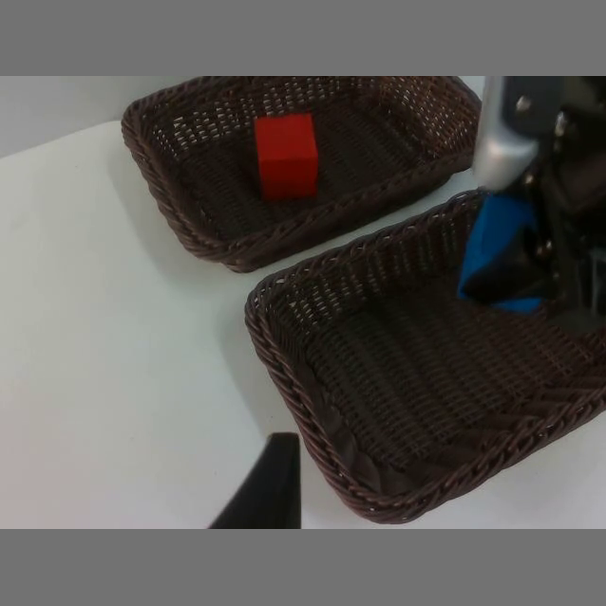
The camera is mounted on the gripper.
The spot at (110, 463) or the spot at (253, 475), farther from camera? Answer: The spot at (110, 463)
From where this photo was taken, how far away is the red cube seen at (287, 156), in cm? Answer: 48.4 cm
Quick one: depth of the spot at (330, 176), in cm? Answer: 54.2 cm
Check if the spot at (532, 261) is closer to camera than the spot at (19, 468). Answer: Yes
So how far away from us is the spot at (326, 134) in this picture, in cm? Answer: 57.1 cm
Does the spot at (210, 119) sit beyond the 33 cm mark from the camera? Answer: Yes
